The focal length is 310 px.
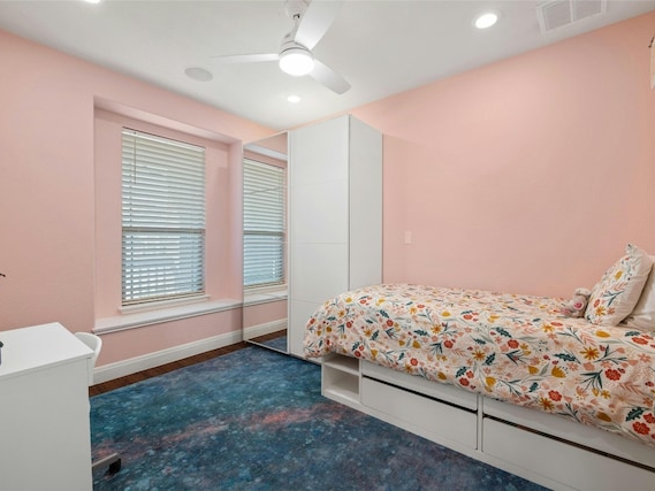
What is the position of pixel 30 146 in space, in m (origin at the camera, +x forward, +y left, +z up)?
(2.42, 2.23, 0.75)

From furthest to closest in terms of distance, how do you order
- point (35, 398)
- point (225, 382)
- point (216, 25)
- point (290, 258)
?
point (290, 258) → point (225, 382) → point (216, 25) → point (35, 398)

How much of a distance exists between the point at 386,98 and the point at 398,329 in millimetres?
2432

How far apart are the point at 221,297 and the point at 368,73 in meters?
3.05

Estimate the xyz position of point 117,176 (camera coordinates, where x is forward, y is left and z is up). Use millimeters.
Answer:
(3141, 2057, 681)

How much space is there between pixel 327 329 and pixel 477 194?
1717 millimetres

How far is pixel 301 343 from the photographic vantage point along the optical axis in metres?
3.23

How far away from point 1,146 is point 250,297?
2474mm

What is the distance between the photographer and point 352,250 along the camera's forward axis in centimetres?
289

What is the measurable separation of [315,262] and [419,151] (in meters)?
1.49

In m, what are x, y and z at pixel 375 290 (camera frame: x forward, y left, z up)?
(2.68, -0.42, -0.38)

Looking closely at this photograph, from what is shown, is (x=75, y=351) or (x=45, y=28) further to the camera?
(x=45, y=28)

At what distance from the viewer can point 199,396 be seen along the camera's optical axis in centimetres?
254

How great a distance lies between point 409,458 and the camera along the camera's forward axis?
1.82 metres

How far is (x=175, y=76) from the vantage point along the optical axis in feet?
9.55

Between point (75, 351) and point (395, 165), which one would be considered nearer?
point (75, 351)

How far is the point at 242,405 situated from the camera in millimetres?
2406

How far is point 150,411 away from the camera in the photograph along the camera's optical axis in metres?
2.34

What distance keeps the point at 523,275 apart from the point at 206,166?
11.5ft

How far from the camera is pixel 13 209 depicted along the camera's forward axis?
236 centimetres

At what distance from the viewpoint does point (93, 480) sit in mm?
1685

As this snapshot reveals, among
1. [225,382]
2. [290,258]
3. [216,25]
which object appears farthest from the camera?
[290,258]

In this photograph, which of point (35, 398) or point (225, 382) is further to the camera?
point (225, 382)
